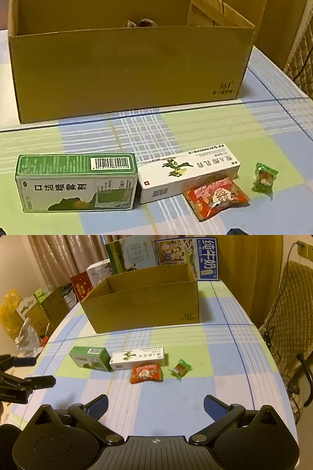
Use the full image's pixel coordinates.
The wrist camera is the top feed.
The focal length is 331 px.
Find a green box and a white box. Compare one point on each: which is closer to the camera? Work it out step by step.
Green box: at (77, 183), depth ~ 31.2 cm
White box: at (188, 176), depth ~ 35.4 cm
Compare the depths: 31.2 < 35.4
Answer: green box
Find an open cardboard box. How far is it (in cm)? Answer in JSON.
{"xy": [126, 65], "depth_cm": 41.0}
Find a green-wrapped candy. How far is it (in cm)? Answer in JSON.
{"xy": [265, 178], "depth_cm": 37.6}
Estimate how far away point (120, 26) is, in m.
0.591
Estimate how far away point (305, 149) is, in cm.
44.0
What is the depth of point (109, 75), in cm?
41.6
